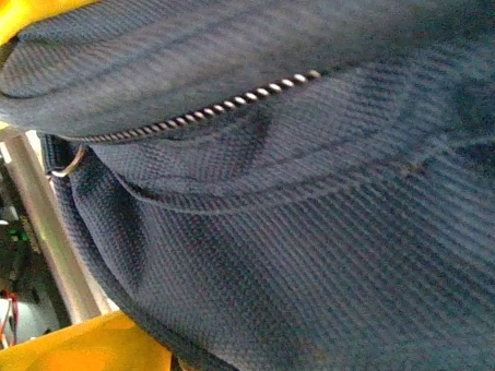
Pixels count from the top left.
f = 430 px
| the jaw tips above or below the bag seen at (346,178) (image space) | below |
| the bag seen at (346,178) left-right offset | 0.6 inches to the right |
